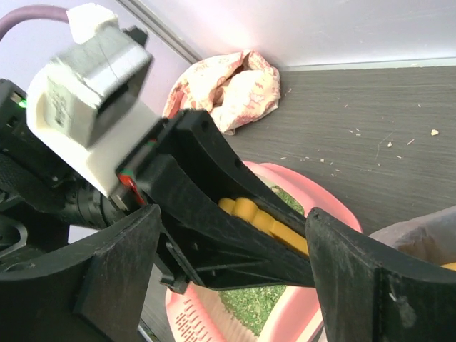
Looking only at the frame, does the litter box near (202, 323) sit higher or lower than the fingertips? In the frame, the litter box near (202, 323) appears lower than the fingertips.
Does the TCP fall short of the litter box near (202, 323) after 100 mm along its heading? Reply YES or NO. NO
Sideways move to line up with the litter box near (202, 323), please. Maybe 57 mm left.
